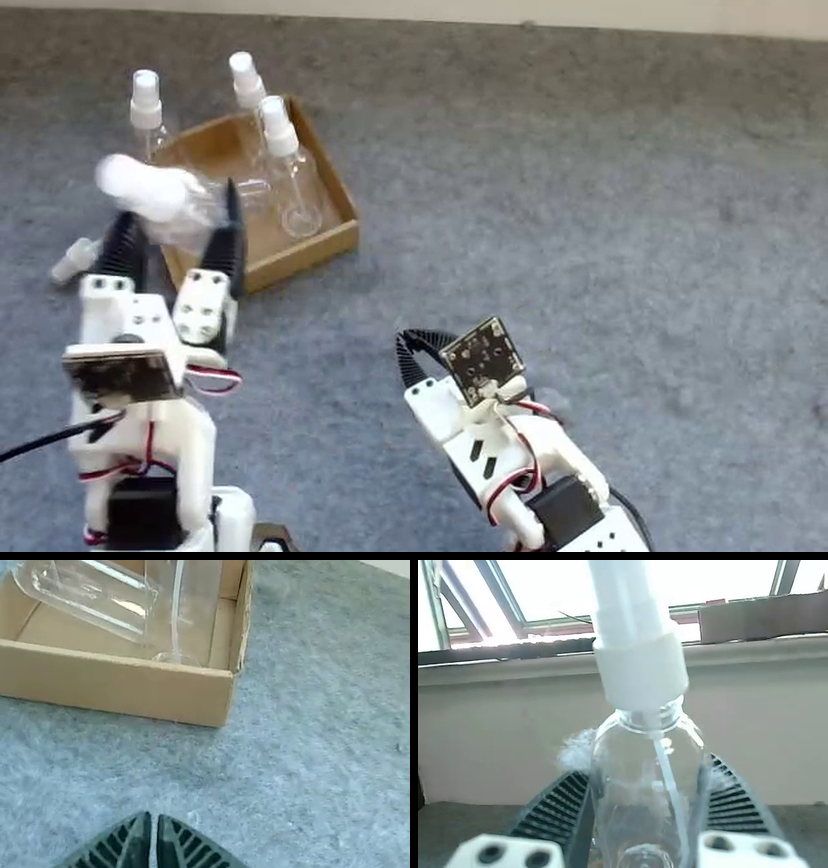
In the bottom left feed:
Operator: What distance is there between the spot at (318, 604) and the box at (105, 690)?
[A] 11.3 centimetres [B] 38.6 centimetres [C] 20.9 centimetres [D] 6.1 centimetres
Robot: [C] 20.9 centimetres
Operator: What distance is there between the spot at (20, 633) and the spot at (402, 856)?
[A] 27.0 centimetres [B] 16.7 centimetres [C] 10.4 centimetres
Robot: [A] 27.0 centimetres
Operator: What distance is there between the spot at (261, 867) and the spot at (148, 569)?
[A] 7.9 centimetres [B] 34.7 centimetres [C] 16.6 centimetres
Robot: [C] 16.6 centimetres
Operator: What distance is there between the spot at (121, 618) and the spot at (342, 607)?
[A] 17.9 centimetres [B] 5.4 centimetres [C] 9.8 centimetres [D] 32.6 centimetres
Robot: [A] 17.9 centimetres
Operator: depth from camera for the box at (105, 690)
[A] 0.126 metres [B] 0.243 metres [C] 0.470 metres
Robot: [B] 0.243 metres
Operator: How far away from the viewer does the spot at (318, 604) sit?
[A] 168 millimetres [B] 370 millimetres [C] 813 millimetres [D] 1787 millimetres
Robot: [B] 370 millimetres
